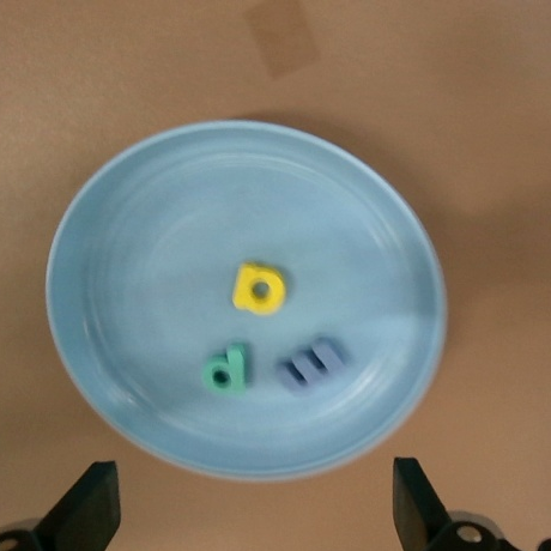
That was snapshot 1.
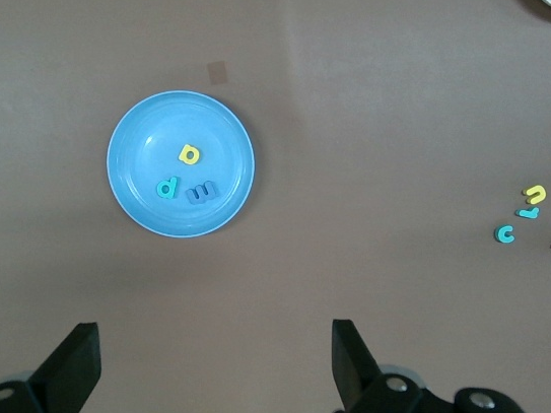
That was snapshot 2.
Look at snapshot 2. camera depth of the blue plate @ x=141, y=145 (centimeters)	54.4
